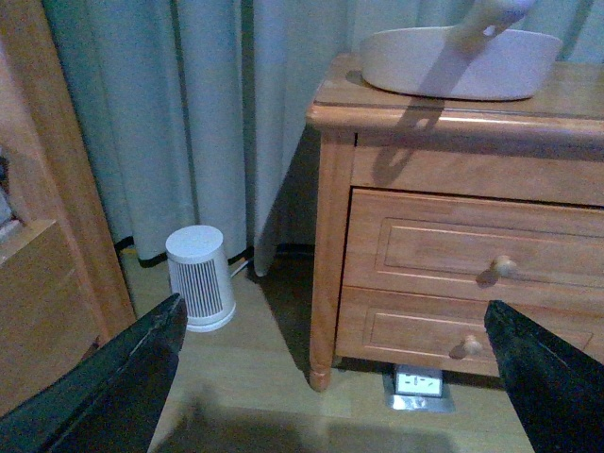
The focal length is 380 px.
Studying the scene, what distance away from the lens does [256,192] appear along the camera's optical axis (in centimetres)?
78.2

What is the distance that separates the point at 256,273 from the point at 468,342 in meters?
0.511

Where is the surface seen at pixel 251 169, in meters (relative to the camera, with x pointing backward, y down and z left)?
(-0.779, -0.129, 0.104)

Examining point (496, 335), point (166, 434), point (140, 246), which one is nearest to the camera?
point (496, 335)

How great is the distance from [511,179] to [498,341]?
0.347 m

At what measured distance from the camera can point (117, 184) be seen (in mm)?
817

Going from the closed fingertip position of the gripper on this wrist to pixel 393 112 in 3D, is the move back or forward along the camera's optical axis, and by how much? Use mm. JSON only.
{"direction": "forward", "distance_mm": 257}

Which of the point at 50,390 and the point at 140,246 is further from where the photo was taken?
the point at 140,246

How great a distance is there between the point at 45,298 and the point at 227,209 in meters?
0.414

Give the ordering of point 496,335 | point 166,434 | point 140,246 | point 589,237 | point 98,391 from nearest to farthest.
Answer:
point 98,391 → point 496,335 → point 589,237 → point 166,434 → point 140,246

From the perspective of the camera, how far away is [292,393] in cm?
65.8

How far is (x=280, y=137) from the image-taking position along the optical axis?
2.404ft

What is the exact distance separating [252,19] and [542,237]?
21.91 inches

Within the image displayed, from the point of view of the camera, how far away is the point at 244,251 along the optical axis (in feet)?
3.075

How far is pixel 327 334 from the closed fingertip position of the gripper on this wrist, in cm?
47.1

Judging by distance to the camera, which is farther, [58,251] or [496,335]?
[58,251]

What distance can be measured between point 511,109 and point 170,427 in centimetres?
65.1

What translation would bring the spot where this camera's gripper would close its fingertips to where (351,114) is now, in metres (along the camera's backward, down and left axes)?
(-0.260, -0.134, -0.039)

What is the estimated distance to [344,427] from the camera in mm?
604

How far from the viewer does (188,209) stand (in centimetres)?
85.7

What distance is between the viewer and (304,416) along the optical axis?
0.622m

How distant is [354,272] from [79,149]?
15.73 inches

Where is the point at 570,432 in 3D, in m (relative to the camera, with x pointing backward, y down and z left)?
(-0.072, 0.039, -0.052)

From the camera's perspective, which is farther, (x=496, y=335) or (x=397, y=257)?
(x=397, y=257)

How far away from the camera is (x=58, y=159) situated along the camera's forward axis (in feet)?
1.476

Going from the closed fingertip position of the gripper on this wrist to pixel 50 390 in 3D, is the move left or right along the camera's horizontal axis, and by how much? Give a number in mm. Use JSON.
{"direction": "left", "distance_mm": 55}

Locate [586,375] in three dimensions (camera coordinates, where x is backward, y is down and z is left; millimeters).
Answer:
(-74, 28, -56)
